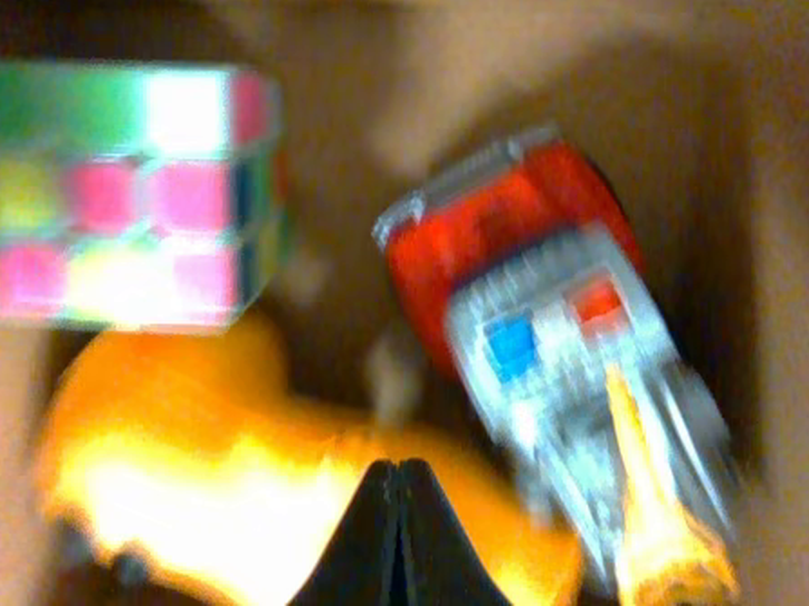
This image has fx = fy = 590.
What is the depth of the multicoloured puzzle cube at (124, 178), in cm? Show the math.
True size ~ 5.4 cm
Endpoints: (121, 327), (128, 66)
Apparent size = sqrt((128 - 121)**2 + (327 - 66)**2) = 261 px
Depth = focal length * true size / apparent size = 590 * 5.4 / 261 = 12.2 cm
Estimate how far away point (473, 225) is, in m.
0.14
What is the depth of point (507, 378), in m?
0.12
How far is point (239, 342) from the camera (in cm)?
14.4
